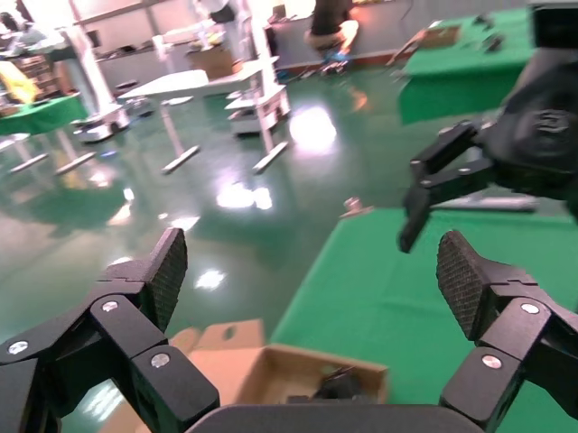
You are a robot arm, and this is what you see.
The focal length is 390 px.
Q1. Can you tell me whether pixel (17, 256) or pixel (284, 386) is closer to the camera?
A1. pixel (284, 386)

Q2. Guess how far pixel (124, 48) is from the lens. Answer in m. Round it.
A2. 4.8

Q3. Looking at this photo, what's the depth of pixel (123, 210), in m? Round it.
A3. 2.9

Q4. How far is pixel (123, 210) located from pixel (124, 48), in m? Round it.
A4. 3.0

